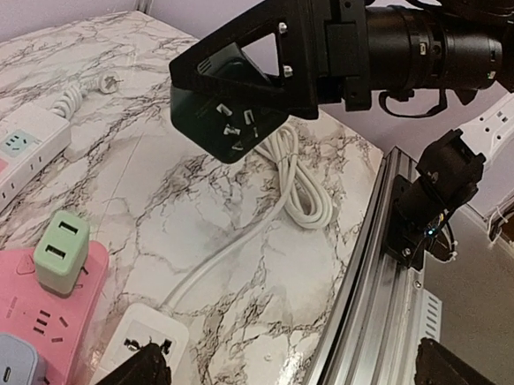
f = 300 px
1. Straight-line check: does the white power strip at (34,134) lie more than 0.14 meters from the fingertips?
yes
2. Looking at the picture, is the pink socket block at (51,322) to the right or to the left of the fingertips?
left
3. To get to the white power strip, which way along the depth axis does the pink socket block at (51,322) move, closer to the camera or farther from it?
farther
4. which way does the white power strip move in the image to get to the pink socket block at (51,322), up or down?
down
